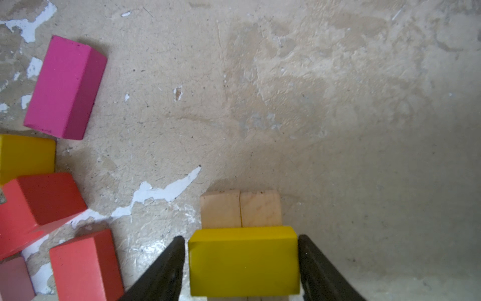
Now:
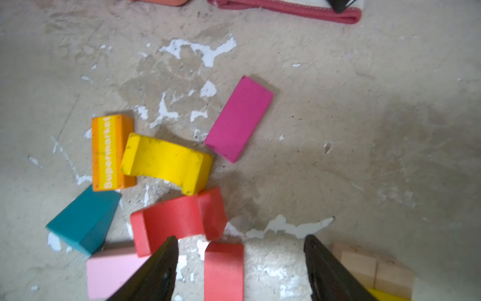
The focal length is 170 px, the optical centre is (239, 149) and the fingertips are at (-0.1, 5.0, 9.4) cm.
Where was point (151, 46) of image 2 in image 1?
out of view
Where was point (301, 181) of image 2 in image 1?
[157, 138]
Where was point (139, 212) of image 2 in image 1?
out of view
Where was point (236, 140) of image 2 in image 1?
[59, 110]
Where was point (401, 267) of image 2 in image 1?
[266, 193]
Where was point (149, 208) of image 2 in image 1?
out of view
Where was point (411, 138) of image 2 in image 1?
[261, 57]
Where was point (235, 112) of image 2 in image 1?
[52, 80]
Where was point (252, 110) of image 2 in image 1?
[71, 72]
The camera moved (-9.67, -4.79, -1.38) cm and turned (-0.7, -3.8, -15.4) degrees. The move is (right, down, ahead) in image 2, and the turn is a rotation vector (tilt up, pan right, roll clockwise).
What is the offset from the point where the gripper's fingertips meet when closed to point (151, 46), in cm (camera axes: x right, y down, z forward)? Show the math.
Match in image 1: out of view, so can't triangulate
Depth by eye ≈ 15.7 cm
Right of the camera ≈ -8.2 cm
Down from the camera ≈ -8.9 cm
Offset = (right, down, depth) - fingertips = (-8.2, -8.9, 15.7) - (-0.1, 5.0, 9.4) = (-8.1, -13.9, 6.3) cm
If I closed now, would that point be between the fingertips? no
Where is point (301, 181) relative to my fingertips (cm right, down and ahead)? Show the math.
Match in image 1: (157, 138)
Lens distortion: small
Without the rotation = (157, 138) rotated by (0.7, 3.8, 15.4) degrees = (176, 117)
Disparity in x = 176 - 301 = -125 px
Pixels from centre = 176 - 239 = -63 px
Depth = (focal length × move right - pixels from centre × move ahead) / disparity = (170 × (-9.67) - (-63) × (-1.38)) / (-125) = (-1643.9 - 86.94) / (-125) = -1730.84 / (-125) = 13.8 cm
Right of the camera ≈ 5.0 cm
Down from the camera ≈ 2.4 cm
Offset = (right, down, depth) - fingertips = (5.0, 2.4, 13.8) - (-0.1, 5.0, 9.4) = (5.1, -2.6, 4.4) cm
If I closed now, would that point be between the fingertips? no
